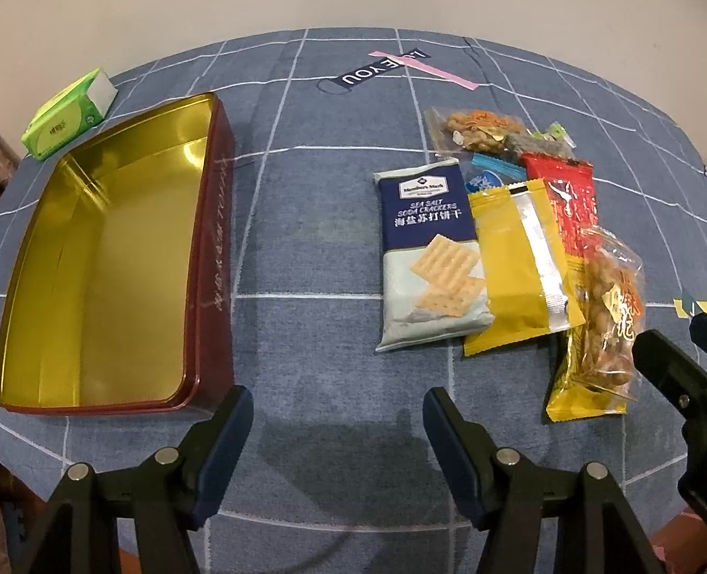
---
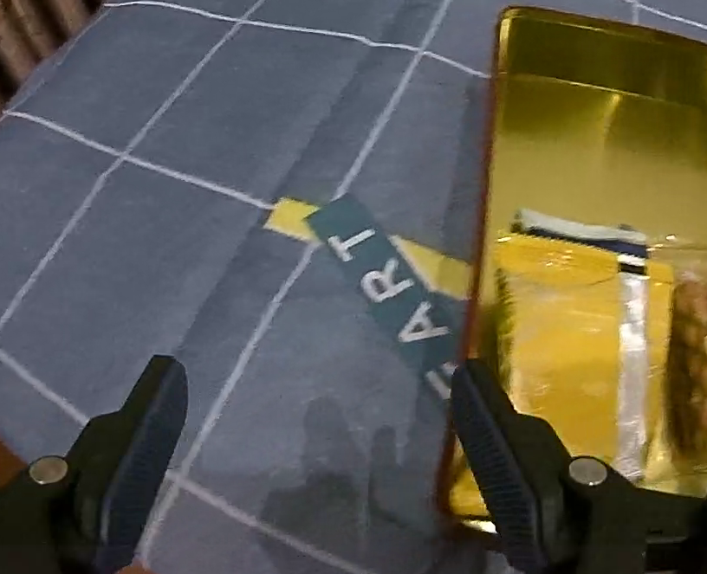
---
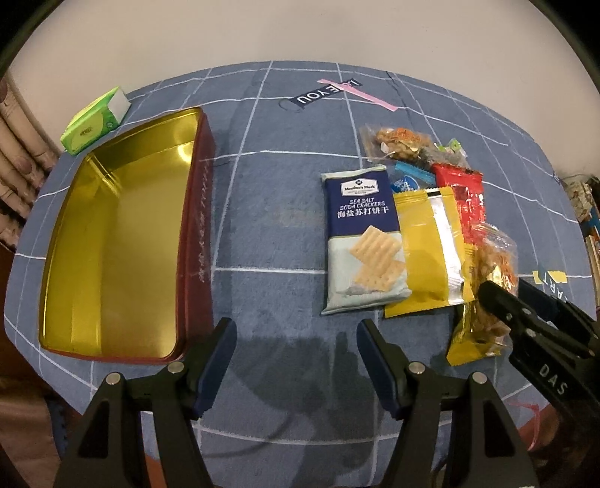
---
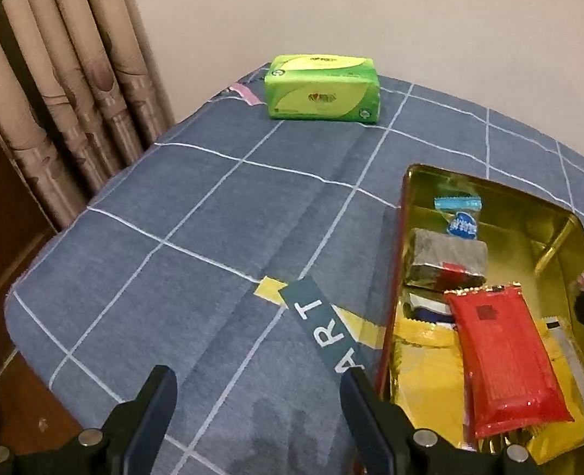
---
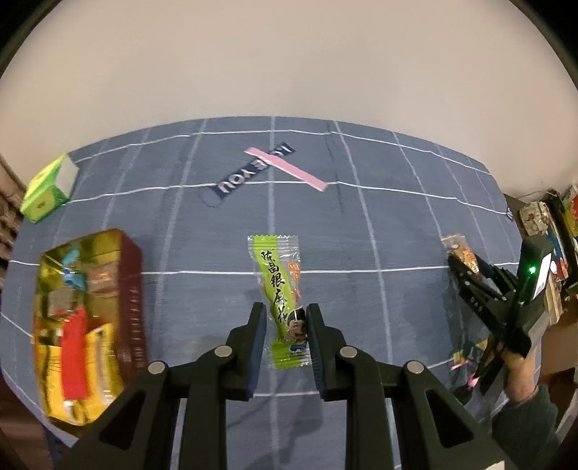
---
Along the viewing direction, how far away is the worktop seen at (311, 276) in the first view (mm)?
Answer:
Close to 190 mm.
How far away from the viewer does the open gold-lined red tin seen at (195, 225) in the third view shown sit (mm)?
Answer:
Approximately 148 mm.
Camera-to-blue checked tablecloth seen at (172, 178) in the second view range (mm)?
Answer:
Roughly 256 mm.
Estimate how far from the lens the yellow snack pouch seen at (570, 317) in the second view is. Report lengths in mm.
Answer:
Looks like 175 mm.
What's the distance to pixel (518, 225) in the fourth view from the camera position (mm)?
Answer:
258 mm from the camera.
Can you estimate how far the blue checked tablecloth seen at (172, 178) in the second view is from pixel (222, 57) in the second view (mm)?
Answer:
I'd say 95 mm.
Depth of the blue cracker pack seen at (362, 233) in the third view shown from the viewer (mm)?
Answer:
The blue cracker pack seen at (362, 233) in the third view shown sits about 157 mm away.
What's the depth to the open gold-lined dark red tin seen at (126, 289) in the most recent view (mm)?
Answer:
Looks like 179 mm.
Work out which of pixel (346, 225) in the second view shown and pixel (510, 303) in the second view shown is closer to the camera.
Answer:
That's pixel (510, 303) in the second view shown.
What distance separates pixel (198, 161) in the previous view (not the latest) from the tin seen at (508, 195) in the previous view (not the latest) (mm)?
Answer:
Roughly 310 mm.
